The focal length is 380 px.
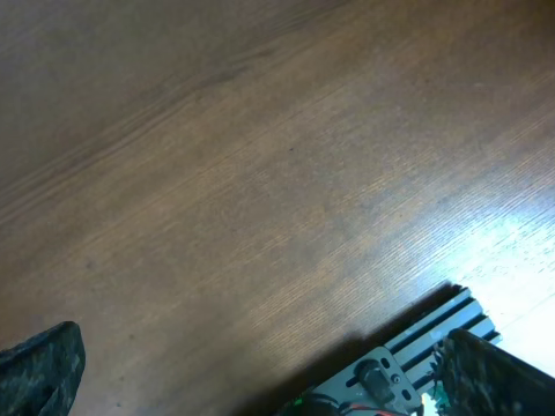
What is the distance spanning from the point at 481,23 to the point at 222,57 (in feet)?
0.956

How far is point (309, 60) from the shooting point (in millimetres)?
419

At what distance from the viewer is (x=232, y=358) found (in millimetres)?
389

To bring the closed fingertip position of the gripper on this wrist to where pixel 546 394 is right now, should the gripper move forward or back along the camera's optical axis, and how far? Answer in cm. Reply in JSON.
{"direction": "back", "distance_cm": 3.1}

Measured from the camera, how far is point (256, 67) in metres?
0.419

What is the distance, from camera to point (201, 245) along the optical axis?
1.316 feet

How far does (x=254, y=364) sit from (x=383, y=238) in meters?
0.188

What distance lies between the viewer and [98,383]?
388 millimetres

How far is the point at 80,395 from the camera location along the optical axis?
1.270 feet

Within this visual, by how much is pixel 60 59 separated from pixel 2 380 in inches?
18.09

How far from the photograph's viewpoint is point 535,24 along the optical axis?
16.51 inches

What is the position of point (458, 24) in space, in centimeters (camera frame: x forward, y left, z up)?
(42.1, -20.2, 20.4)

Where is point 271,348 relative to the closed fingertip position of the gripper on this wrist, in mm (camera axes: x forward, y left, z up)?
(295, 4, -111)

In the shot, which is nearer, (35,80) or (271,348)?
(271,348)

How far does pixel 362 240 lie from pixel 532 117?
22.8 centimetres

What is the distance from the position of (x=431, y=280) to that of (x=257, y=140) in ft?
0.776

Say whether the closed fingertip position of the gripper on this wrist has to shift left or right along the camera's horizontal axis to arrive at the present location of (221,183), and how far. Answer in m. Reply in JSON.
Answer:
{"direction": "left", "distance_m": 0.058}

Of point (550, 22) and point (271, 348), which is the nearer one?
point (271, 348)

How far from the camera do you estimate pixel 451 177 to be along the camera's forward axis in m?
0.404

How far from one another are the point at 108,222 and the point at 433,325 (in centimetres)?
35.5

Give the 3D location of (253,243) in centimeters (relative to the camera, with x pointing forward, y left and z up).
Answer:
(40.0, 2.6, -3.8)

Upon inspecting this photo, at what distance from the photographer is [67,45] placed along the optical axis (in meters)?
0.425

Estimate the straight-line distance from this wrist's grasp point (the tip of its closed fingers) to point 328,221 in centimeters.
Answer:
31.3

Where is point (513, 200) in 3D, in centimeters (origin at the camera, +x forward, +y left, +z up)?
(40.1, -24.9, 0.8)
